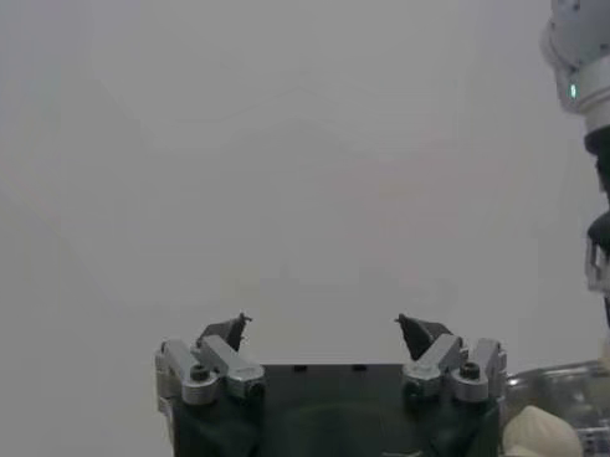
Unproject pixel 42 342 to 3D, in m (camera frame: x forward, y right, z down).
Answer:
(0.585, -0.381, 0.165)

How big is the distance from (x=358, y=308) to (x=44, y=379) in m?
0.468

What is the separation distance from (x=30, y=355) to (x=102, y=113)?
1.208 feet

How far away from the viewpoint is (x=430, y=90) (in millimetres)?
621

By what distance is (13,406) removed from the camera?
575mm

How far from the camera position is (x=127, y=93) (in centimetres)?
60.5

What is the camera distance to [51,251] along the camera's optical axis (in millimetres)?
592

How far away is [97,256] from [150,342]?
0.489ft

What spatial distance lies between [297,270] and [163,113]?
30.9cm

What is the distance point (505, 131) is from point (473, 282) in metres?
0.233

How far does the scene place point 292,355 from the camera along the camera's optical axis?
600mm

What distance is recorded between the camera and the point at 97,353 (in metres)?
0.591

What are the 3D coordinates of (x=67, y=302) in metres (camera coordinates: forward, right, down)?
(0.591, -0.348, 0.108)

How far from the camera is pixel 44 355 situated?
58.4cm

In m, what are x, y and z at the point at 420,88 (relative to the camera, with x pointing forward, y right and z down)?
(0.621, 0.175, -0.212)

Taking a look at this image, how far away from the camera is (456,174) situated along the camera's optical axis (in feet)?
2.011

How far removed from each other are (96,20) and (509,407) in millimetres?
777

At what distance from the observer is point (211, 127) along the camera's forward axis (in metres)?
0.617
